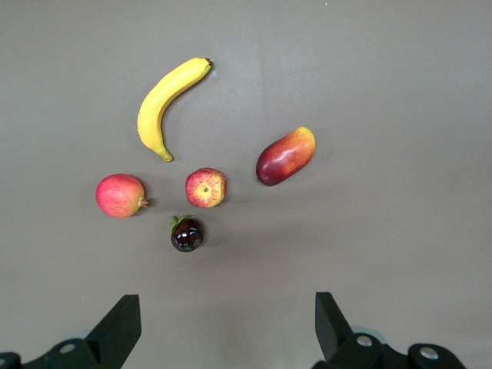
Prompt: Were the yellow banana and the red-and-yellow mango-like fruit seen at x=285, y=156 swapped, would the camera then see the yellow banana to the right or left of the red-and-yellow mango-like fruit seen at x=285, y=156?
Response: right

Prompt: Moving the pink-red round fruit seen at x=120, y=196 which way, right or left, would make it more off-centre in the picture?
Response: left

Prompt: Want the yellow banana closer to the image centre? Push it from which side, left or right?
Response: left

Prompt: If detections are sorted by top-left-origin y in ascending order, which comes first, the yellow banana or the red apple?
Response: the yellow banana

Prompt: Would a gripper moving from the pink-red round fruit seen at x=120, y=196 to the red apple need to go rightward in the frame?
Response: yes

